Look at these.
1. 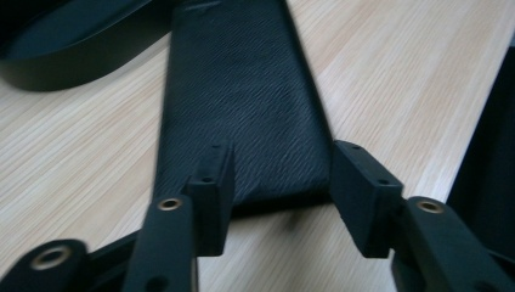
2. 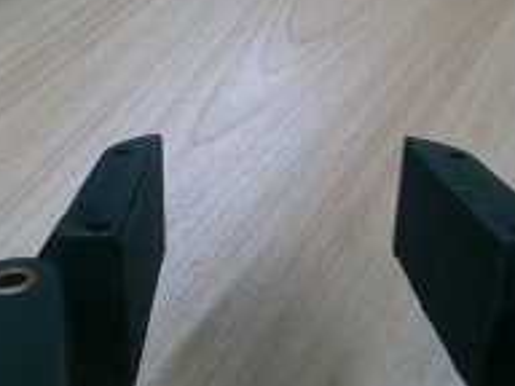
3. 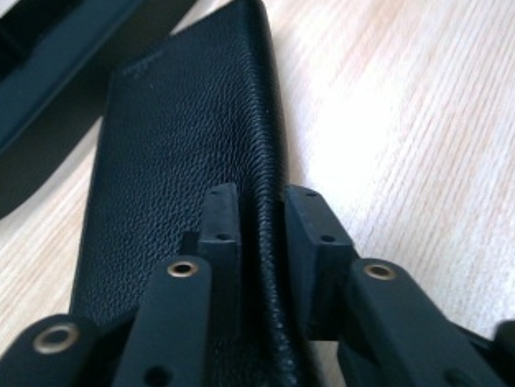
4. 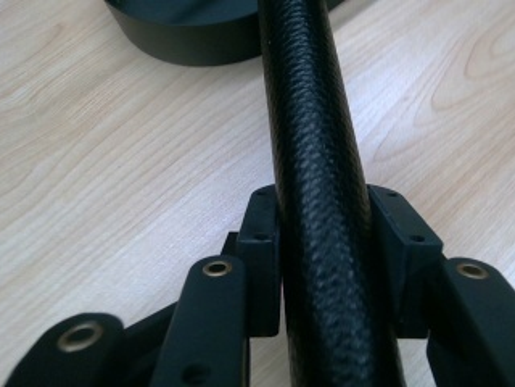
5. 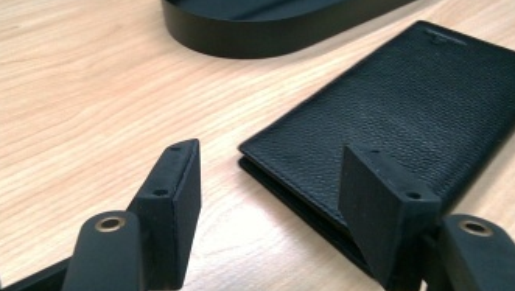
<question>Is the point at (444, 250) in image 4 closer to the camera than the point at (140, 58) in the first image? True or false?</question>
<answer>True.</answer>
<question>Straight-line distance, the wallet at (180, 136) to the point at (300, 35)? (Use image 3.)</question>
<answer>9 cm.</answer>
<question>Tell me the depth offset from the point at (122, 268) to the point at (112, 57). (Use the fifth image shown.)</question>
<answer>20 cm.</answer>
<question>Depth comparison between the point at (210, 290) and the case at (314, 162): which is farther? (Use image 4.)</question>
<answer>The case at (314, 162).</answer>
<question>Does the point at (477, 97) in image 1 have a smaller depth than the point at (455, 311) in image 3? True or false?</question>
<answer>False.</answer>
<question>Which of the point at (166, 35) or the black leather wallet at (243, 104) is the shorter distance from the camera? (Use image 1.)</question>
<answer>The black leather wallet at (243, 104).</answer>
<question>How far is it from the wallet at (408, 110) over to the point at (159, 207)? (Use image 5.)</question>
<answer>16 cm.</answer>
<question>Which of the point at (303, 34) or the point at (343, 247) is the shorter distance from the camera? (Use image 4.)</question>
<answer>The point at (343, 247).</answer>
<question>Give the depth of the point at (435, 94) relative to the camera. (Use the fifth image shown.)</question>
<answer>20 cm.</answer>
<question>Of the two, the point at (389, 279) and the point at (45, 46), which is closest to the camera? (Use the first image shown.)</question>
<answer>The point at (389, 279).</answer>
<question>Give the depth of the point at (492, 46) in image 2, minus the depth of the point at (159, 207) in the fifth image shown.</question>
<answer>10 cm.</answer>
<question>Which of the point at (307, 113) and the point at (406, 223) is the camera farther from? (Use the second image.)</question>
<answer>The point at (307, 113).</answer>
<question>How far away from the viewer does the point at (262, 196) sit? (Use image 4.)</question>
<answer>11 cm.</answer>
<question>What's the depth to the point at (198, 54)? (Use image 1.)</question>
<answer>18 cm.</answer>
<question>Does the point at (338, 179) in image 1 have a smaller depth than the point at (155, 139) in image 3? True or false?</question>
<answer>True.</answer>
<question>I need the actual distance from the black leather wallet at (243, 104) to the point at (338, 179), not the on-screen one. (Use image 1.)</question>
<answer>8 cm.</answer>
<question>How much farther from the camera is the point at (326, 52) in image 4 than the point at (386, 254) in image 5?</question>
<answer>4 cm.</answer>
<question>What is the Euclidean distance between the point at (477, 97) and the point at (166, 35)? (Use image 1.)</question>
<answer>23 cm.</answer>
